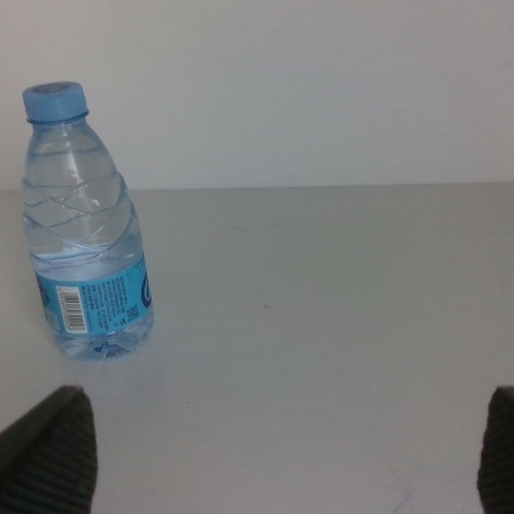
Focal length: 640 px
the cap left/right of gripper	left
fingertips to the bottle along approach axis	24.6 centimeters
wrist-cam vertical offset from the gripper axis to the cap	3.4 centimeters up
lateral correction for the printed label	left
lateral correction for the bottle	left
